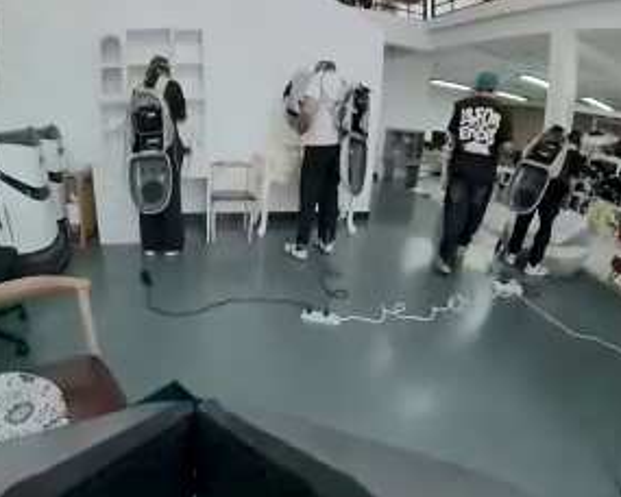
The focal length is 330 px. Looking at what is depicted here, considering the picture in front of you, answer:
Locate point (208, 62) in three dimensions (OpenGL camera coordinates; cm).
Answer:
(-81.8, 167.1, -260.0)

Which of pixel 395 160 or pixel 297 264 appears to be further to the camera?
pixel 395 160

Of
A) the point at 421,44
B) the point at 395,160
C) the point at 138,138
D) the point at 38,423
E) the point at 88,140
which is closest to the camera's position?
the point at 38,423

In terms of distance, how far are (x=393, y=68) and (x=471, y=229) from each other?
445.3 centimetres

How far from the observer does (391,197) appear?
203.80 inches

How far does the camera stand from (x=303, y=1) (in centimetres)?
275.7

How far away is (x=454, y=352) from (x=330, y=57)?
274.6 centimetres

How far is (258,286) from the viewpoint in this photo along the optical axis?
2174mm

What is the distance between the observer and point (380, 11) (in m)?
4.38

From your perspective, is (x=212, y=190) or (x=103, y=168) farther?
(x=212, y=190)

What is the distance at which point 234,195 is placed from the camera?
284.6 centimetres

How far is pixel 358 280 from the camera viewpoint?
244.7 cm

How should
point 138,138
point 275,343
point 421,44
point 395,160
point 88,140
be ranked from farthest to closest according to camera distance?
point 395,160 > point 421,44 > point 88,140 > point 138,138 > point 275,343

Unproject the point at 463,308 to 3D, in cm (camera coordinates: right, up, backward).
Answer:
(102.7, -39.0, -225.8)

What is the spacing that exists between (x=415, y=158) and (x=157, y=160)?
18.554 ft

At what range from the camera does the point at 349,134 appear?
8.570ft

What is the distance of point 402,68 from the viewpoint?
599.9 centimetres

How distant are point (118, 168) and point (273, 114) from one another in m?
1.53

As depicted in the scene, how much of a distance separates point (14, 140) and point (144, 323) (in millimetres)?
1441

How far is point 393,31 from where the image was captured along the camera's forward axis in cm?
455.9

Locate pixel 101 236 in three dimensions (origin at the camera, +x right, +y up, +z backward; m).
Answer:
(-1.751, 0.100, -2.412)

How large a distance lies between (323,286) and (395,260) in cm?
88.0

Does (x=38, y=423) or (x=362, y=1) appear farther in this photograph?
(x=362, y=1)
